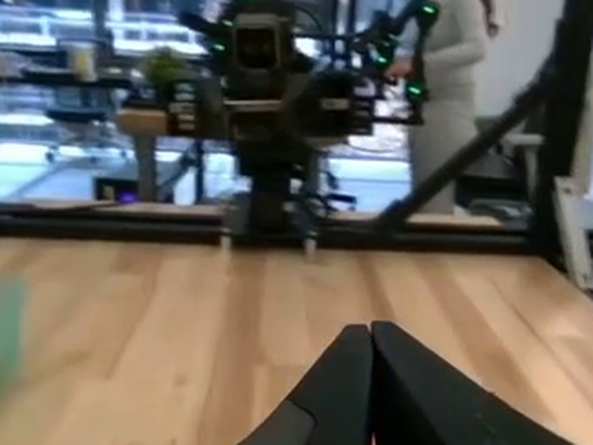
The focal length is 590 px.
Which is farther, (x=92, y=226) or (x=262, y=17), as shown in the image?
(x=92, y=226)

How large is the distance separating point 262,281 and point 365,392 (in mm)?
570

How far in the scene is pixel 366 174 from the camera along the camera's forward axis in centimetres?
325.1

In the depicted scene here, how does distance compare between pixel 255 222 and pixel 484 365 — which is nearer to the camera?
pixel 484 365

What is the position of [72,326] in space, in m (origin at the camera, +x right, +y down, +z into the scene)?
(-0.195, 0.091, 0.517)

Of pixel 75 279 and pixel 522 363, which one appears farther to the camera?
pixel 75 279

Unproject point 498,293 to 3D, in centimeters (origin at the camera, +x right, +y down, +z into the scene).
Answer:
(22.1, 7.8, 63.9)

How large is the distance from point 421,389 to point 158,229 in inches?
27.89

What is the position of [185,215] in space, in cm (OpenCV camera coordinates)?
(-15.0, -0.9, 81.4)

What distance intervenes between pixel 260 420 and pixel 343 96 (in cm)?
32.0

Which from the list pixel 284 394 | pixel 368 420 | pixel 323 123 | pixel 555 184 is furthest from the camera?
pixel 555 184

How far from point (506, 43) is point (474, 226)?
3041 mm

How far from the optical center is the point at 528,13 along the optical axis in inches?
136.28

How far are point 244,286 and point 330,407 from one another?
0.556 metres

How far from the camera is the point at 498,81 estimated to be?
11.428ft

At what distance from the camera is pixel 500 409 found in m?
0.069

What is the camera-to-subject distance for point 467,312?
58.5cm

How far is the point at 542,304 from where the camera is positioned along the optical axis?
0.616 metres

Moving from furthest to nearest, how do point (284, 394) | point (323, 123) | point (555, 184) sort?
point (555, 184) → point (323, 123) → point (284, 394)

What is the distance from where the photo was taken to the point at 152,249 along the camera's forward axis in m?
0.728

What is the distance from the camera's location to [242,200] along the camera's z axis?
80.8cm

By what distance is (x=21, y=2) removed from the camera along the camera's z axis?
3.614 meters

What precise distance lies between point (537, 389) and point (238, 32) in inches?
16.40
